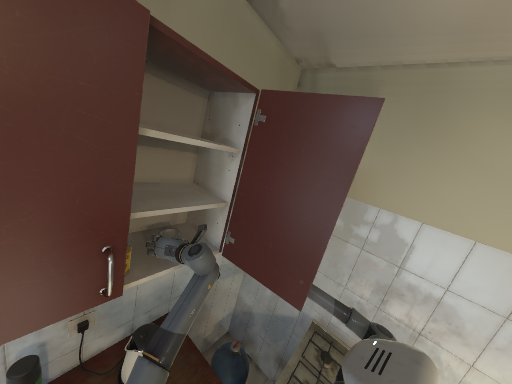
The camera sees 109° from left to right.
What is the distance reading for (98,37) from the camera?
1.071 ft

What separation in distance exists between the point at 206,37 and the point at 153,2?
214 millimetres

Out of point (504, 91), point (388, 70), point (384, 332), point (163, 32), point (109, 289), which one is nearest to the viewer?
point (163, 32)

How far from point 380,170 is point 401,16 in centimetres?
70.0

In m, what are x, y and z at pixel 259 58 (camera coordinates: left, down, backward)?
(-0.020, -0.759, -1.031)

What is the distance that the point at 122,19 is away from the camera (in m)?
0.341

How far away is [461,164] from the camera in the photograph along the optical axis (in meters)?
0.892

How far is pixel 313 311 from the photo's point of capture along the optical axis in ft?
4.519

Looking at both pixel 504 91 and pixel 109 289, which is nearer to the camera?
pixel 109 289

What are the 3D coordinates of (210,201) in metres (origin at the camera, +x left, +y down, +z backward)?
(0.189, 0.039, -0.752)

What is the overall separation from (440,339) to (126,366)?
1.538 meters

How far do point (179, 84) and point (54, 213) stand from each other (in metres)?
0.622

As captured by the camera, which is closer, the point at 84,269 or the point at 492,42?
the point at 84,269

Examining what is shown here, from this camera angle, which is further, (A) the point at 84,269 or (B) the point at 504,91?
(B) the point at 504,91

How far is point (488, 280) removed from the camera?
85.3 cm

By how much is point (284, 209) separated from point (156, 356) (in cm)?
50.3

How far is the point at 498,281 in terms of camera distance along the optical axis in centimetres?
83.5

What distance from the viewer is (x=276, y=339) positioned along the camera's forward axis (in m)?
1.591

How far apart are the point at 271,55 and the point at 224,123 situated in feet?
2.107

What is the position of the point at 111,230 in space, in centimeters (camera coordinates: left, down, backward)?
(36.0, 9.6, -45.1)

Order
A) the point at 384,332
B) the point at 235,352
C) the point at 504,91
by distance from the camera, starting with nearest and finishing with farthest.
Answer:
the point at 384,332 < the point at 504,91 < the point at 235,352

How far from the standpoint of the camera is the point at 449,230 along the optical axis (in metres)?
0.924

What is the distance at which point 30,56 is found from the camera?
0.920 ft
